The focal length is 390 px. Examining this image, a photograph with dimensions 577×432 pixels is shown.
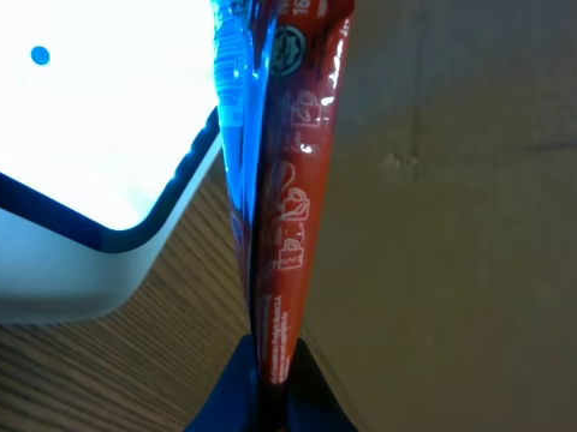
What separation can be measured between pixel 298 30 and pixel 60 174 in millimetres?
65

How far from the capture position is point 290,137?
68 millimetres

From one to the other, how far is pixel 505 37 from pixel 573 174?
0.252 ft

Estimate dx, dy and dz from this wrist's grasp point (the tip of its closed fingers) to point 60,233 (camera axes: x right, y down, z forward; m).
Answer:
(-0.051, -0.030, -0.005)

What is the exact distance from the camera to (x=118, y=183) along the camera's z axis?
104mm

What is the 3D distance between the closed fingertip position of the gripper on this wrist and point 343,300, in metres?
0.234

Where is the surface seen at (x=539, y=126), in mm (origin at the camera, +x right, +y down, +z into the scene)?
(108, -39, 170)

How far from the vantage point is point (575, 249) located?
21.3cm

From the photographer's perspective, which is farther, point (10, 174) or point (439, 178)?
point (439, 178)

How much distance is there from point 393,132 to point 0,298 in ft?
0.558

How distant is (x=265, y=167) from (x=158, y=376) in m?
0.172

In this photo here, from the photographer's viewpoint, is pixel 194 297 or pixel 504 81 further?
pixel 194 297

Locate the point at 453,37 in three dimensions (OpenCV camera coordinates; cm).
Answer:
(6.5, -7.0, 15.4)

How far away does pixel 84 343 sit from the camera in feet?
0.533

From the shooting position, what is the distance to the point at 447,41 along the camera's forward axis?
6.12 inches

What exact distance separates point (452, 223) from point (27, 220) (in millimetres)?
208

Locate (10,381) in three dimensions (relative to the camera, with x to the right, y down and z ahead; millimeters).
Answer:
(-100, 59, 136)

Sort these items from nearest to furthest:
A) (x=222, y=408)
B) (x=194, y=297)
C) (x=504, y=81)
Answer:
(x=222, y=408)
(x=504, y=81)
(x=194, y=297)

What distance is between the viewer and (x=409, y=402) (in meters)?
0.443

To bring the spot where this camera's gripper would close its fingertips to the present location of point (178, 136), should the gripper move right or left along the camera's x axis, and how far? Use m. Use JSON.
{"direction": "left", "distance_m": 0.030}

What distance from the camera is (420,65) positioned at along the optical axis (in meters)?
0.166

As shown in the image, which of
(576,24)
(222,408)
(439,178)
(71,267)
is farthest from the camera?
(439,178)

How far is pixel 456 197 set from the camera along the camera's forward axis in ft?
0.692

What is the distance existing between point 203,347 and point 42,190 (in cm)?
17.3

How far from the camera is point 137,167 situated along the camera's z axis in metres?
0.110

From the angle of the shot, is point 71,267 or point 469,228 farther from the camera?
point 469,228

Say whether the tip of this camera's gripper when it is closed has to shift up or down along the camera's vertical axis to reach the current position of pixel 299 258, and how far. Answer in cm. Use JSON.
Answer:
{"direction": "up", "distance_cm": 2.6}
